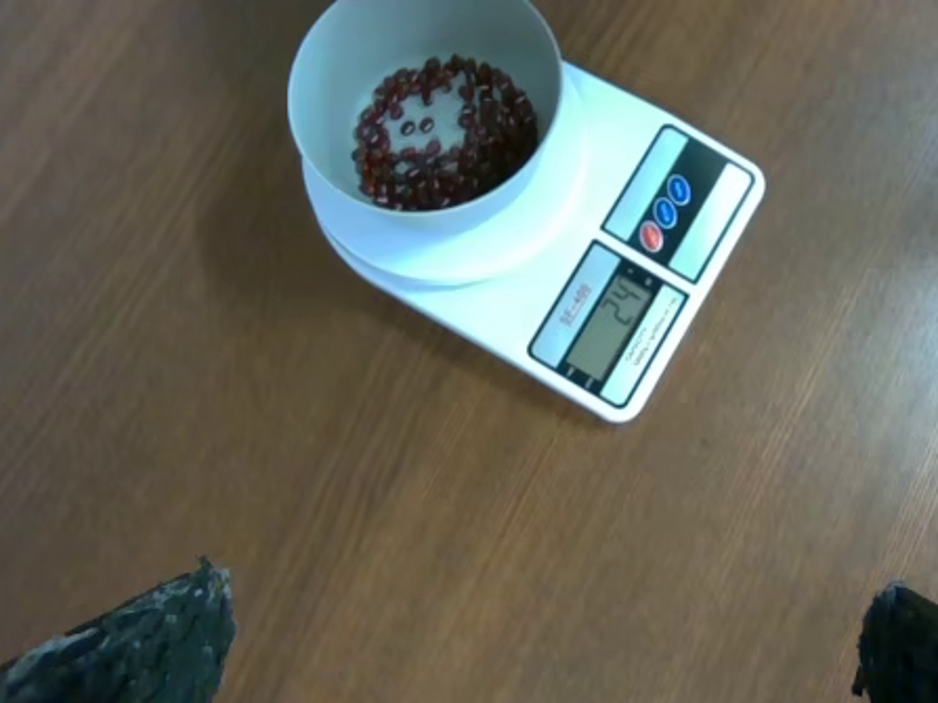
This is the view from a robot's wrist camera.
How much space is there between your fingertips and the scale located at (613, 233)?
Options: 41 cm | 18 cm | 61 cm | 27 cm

27 cm

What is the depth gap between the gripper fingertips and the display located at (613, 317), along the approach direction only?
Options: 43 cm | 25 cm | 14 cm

25 cm

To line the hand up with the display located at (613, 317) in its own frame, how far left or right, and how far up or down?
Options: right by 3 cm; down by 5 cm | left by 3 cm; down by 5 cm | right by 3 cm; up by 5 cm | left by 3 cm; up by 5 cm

right by 3 cm; down by 5 cm

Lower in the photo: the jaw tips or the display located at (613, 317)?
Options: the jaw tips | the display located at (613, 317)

the jaw tips

